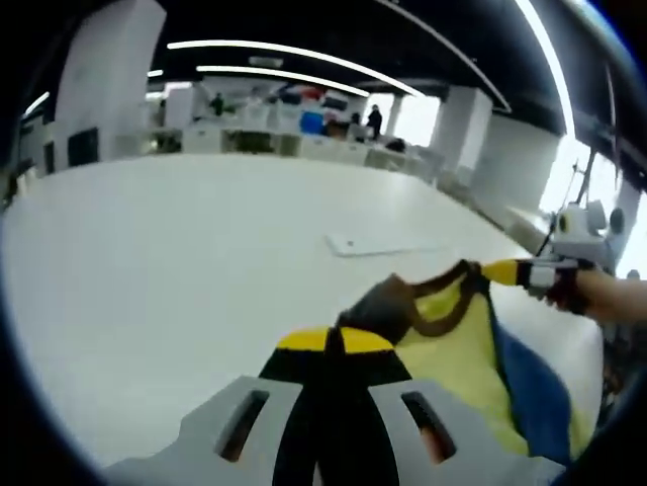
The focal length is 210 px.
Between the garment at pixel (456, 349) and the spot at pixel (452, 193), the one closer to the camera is the garment at pixel (456, 349).
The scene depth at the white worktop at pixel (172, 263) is 0.20 meters.
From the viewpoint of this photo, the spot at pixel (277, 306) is 0.20 meters away.
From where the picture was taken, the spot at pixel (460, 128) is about 3.23 meters away.
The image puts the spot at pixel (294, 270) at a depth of 0.25 meters.
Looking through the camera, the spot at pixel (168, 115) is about 1.31 meters away.
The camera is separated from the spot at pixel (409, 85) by 4.59 meters.
